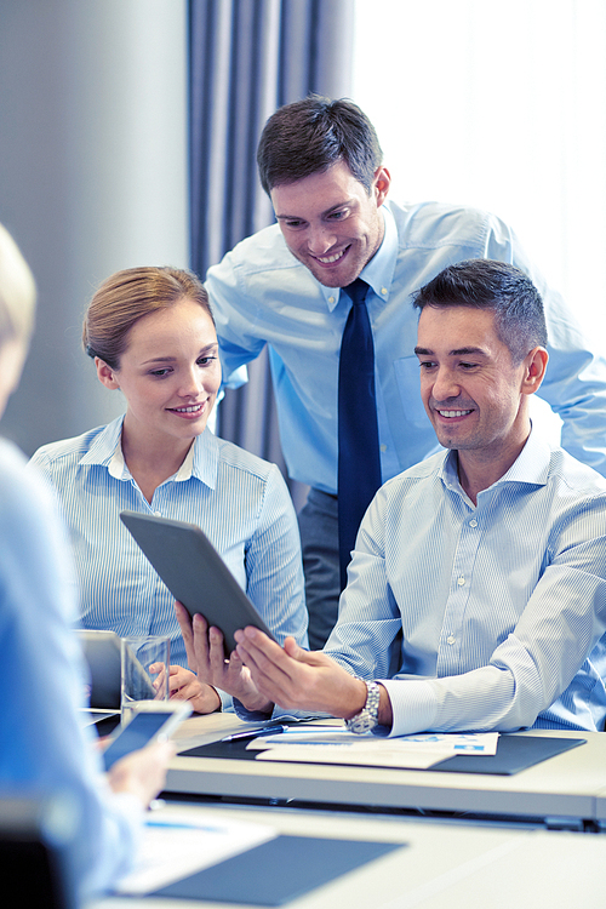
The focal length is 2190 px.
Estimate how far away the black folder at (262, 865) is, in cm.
179.2
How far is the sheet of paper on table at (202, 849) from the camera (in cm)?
192.3
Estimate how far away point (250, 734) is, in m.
2.456
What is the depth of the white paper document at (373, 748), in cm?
237.6
